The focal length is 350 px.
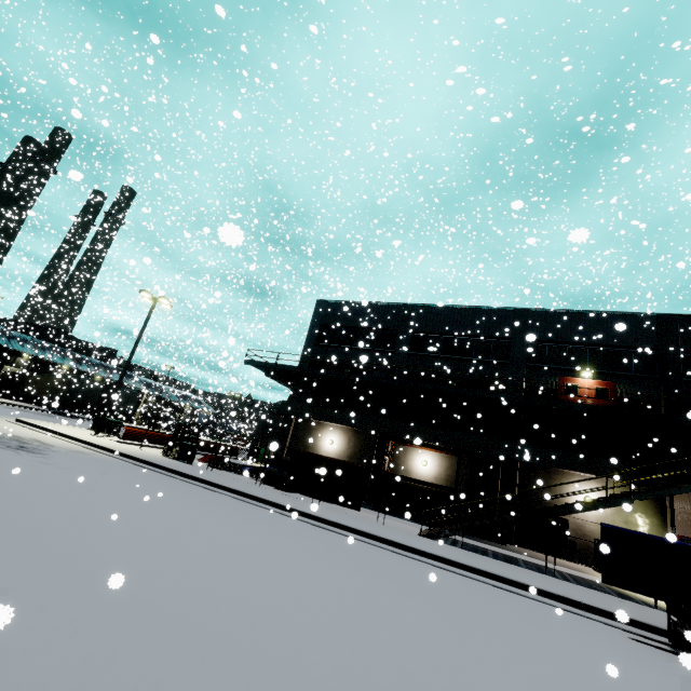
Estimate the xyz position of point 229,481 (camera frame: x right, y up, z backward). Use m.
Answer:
(-5.56, -6.49, -16.55)

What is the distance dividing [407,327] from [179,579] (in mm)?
23122

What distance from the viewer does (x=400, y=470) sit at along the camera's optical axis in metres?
23.4

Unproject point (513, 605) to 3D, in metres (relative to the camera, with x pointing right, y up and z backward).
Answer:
(4.23, -6.54, -8.70)

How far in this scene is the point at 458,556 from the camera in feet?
38.6

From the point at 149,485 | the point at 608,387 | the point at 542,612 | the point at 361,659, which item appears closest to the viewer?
the point at 361,659

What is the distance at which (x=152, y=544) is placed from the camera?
22.5ft

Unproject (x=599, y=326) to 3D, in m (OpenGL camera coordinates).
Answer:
(16.49, 1.23, -22.41)

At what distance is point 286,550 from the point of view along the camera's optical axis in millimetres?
8664

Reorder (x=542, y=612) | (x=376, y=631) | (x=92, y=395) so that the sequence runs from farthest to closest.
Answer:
(x=92, y=395) → (x=542, y=612) → (x=376, y=631)

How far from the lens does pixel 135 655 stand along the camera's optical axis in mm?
3643

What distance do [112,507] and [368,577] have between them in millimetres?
6548

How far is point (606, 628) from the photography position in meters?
8.61

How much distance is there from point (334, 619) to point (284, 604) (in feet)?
2.76

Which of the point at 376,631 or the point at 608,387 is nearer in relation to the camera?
the point at 376,631

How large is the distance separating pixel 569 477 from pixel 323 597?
19.4 m

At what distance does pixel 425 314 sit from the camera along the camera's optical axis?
88.5 feet

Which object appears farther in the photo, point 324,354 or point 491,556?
point 324,354

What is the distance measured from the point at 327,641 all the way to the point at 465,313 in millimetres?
23908

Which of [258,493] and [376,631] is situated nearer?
[376,631]

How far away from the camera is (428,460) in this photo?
75.4ft

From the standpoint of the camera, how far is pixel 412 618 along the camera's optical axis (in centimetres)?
636

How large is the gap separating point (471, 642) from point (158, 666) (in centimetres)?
506
